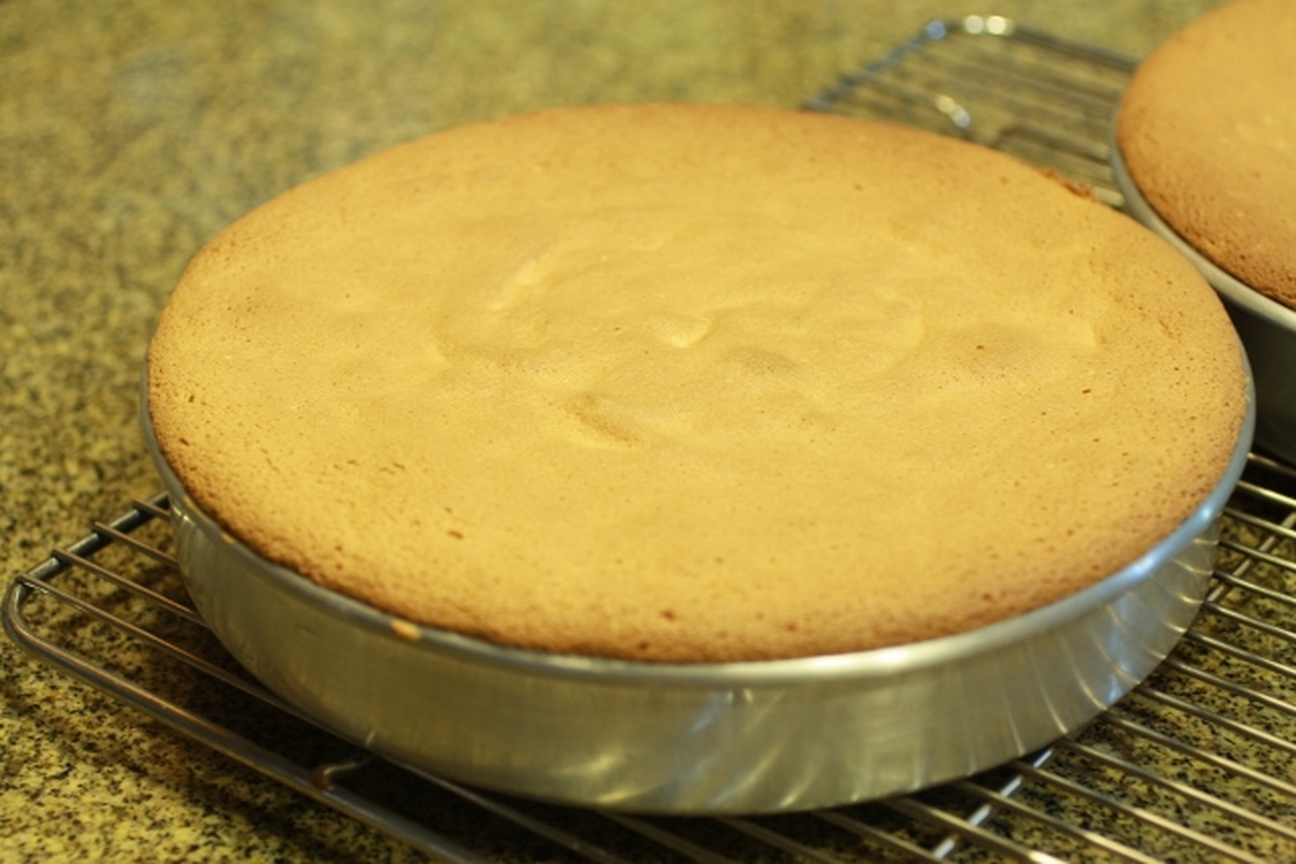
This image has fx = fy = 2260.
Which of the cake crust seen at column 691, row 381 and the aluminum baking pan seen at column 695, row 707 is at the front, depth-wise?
aluminum baking pan
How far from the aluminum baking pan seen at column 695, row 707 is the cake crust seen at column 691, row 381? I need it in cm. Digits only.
10.0
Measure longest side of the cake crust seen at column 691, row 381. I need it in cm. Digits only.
24.4
